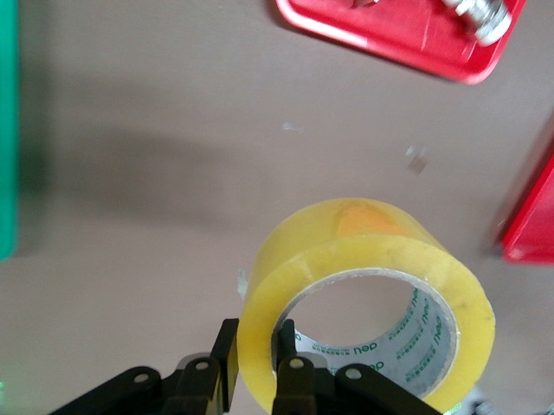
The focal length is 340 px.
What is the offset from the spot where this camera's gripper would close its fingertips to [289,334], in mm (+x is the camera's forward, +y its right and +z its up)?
(-21, 15, 10)

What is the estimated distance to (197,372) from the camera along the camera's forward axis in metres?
0.11

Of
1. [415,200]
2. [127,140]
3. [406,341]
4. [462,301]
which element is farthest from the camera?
[415,200]

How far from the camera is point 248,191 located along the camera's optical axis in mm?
489

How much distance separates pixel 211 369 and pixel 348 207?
0.271 ft

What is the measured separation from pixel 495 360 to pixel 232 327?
1044 mm

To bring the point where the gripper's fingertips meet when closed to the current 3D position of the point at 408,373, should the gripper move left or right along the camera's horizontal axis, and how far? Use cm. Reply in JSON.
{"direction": "right", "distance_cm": 7.3}

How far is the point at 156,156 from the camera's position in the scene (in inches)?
16.92

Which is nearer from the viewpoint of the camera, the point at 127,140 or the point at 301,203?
the point at 127,140

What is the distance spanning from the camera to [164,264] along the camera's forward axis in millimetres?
505

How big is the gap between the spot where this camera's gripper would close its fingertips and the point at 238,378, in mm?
550

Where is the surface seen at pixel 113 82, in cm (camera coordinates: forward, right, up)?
(38.0, -18.9, 14.7)

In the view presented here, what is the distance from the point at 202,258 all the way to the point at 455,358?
423 mm

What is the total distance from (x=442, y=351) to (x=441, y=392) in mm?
18

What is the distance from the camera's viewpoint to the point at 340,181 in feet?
1.72

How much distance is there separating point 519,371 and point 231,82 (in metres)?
1.14

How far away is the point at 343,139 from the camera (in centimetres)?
49.2

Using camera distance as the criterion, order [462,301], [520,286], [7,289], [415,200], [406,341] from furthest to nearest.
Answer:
[520,286] > [415,200] > [7,289] > [406,341] > [462,301]

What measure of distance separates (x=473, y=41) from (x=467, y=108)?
3.87 inches

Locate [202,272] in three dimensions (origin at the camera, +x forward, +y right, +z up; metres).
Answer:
(0.530, -0.123, -0.097)

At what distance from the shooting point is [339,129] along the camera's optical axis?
0.48 metres

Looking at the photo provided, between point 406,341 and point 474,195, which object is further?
point 474,195

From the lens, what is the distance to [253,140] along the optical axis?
0.46m

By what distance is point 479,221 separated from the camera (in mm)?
650

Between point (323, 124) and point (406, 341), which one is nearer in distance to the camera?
point (406, 341)

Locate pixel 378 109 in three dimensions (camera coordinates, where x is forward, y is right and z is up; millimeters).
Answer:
(486, 144, 148)

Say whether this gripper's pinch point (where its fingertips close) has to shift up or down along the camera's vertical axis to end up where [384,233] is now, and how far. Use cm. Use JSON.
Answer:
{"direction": "up", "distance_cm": 5.4}
